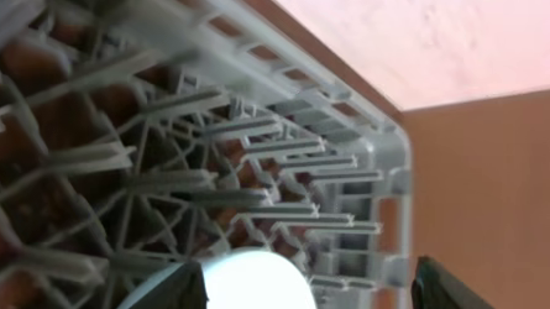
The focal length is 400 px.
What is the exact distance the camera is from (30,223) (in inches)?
9.15

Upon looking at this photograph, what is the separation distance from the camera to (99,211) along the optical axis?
0.26m

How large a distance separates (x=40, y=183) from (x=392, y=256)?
1.047 ft

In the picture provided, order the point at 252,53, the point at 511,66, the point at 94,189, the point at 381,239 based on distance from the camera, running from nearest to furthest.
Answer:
the point at 94,189, the point at 252,53, the point at 381,239, the point at 511,66

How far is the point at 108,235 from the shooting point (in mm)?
264

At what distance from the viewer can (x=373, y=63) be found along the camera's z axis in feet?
1.73

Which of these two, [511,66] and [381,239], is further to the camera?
[511,66]

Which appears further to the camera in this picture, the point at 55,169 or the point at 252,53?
the point at 252,53

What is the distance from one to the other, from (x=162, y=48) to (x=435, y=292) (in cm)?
25.3

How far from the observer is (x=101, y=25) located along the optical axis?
0.863 ft

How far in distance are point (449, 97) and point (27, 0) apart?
1.777 ft

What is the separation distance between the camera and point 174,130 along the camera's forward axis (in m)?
0.31

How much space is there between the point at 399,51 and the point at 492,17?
115 millimetres

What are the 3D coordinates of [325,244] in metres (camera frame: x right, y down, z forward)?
(0.057, 0.098, 0.440)

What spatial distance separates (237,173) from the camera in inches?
13.77

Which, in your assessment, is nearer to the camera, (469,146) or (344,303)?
(344,303)

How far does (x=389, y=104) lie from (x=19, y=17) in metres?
0.53

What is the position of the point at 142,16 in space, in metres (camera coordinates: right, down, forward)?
(-0.081, -0.086, 0.252)

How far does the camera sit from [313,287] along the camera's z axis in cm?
42.7

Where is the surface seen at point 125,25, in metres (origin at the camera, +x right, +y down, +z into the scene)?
(-0.095, -0.083, 0.261)

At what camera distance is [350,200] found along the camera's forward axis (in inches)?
18.08

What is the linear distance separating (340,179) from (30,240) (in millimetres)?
296

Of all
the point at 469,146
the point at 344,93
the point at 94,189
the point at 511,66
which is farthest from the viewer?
the point at 469,146
